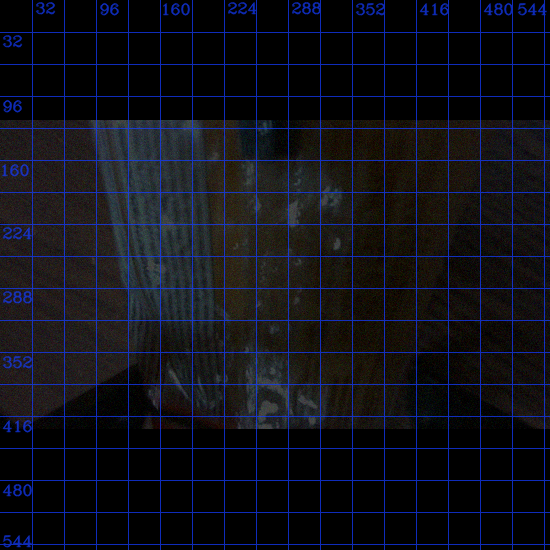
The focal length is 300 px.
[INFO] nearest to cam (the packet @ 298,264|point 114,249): The packet @ 298,264
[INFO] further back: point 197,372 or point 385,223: Point 197,372
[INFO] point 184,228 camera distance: 62 millimeters
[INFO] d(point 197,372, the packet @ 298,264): 41 millimeters
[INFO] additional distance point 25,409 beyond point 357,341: 150 millimeters
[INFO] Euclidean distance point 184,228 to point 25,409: 247 millimeters
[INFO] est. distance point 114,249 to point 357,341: 99 millimeters
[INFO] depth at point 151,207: 61 millimeters
